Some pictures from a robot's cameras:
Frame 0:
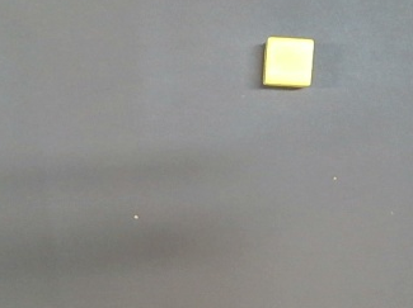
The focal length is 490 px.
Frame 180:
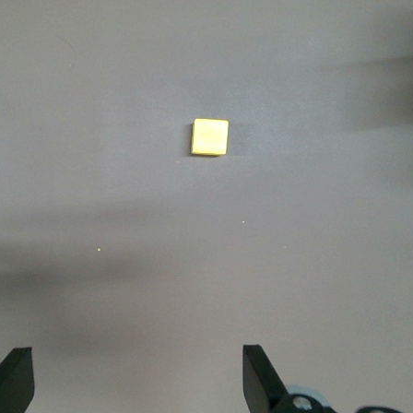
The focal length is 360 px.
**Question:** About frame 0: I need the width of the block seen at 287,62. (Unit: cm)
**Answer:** 5.6 centimetres

